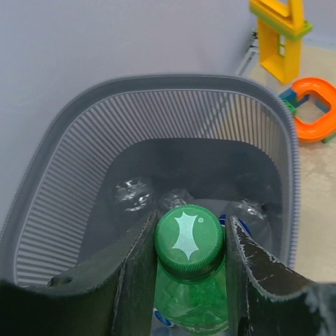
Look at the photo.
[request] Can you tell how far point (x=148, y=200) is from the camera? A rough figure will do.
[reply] 432 millimeters from the camera.
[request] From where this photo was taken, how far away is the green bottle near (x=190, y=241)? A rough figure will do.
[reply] About 120 millimeters.
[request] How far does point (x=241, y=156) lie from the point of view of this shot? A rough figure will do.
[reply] 383 millimeters or so.
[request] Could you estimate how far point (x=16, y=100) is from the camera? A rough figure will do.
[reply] Close to 342 millimeters.
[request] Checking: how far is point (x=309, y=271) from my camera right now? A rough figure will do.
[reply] 438 millimeters from the camera.
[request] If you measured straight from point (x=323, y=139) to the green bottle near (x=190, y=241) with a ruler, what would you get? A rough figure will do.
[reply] Roughly 485 millimeters in a straight line.
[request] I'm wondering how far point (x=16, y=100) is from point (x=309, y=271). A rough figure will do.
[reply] I get 453 millimeters.
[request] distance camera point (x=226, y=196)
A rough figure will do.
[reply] The camera is 514 millimeters from point (x=226, y=196).
